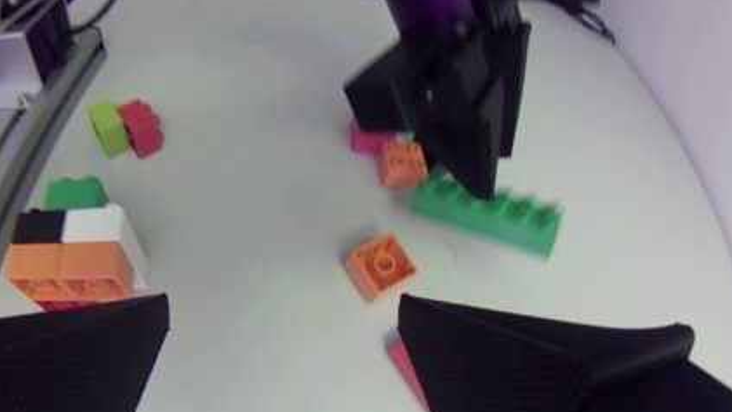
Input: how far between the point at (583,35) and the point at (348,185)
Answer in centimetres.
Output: 67.7
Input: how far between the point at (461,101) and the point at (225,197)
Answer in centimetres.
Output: 17.6
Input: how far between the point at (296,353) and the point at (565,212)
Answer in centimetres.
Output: 27.2
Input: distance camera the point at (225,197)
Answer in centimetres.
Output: 25.7
